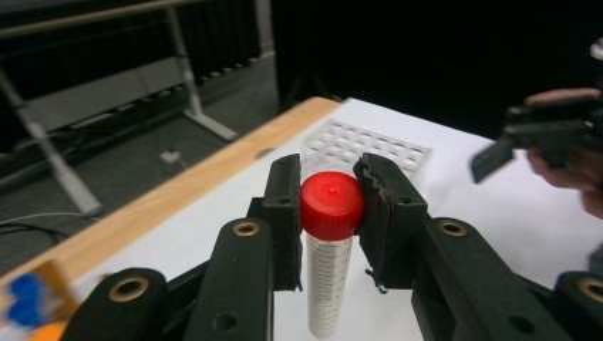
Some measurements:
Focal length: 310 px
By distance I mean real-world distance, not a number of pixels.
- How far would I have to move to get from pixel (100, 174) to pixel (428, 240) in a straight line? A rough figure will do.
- roughly 178 cm
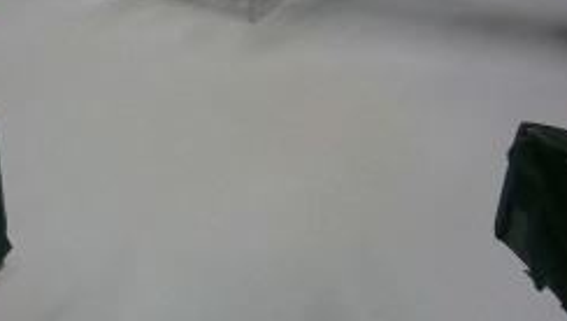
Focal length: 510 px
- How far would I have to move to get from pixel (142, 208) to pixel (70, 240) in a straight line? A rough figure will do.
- roughly 4 cm
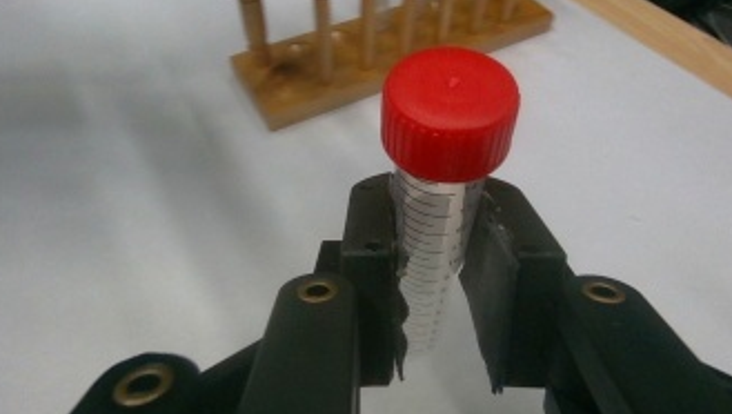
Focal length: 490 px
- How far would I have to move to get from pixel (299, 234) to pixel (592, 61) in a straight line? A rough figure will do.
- roughly 26 cm
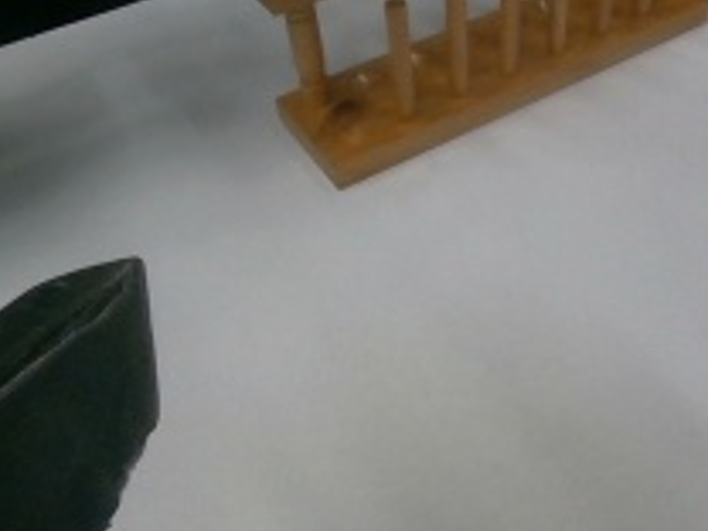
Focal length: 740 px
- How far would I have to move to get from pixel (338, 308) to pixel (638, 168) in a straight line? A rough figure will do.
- roughly 15 cm
